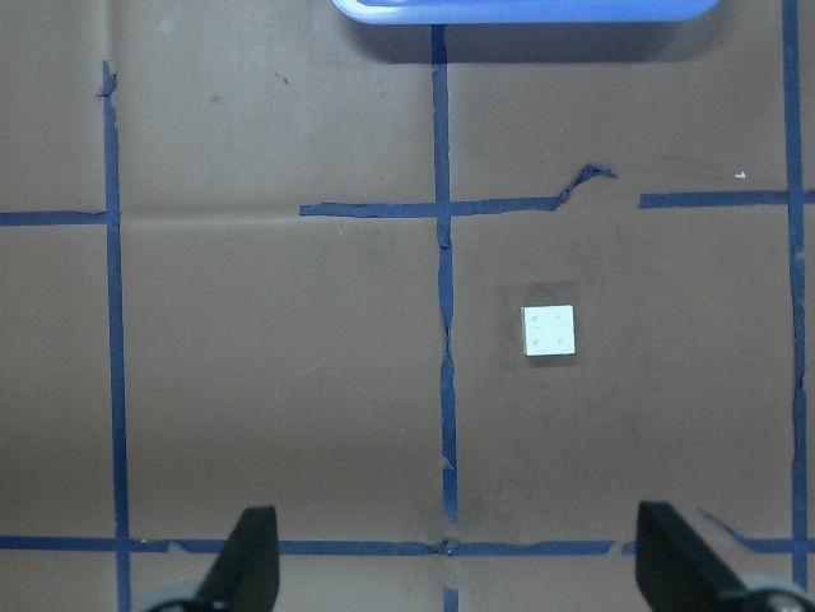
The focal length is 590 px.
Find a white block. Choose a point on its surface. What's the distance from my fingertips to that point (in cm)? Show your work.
Where the fingertips would meet: at (454, 523), depth: about 16.0 cm
White block: at (548, 324), depth: about 39.5 cm
Forward = object depth - fingertip depth = 39.5 - 16.0 = 23.5 cm
Right of the fingertips: about 7.9 cm
Down from the fingertips: about -4.5 cm
Straight-line distance = sqrt(forward^2 + right^2 + down^2) = sqrt(23.5^2 + 7.9^2 + (-4.5)^2) = 25.2 cm
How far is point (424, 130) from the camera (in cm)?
41.4
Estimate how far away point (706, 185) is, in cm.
40.4
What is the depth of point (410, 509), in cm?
42.0
